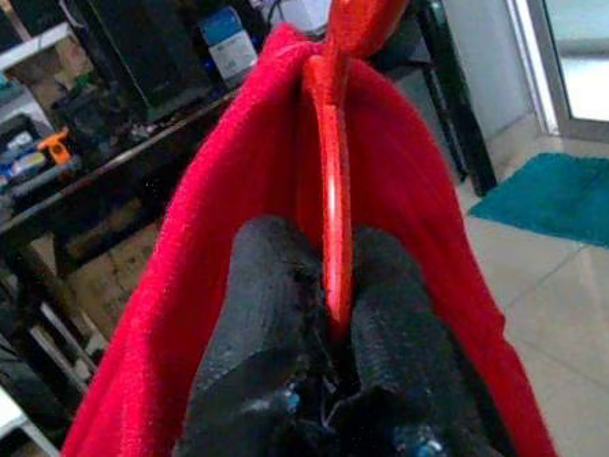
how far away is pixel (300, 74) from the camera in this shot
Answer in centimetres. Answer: 10.9 cm or so.
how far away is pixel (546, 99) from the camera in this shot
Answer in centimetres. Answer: It's about 156.8 cm away.
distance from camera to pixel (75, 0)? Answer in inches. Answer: Roughly 42.1 in.
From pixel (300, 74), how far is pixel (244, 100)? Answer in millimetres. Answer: Somewhere around 13 mm.
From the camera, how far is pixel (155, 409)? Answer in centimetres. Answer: Approximately 8.5 cm.
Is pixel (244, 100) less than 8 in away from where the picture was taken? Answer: Yes.
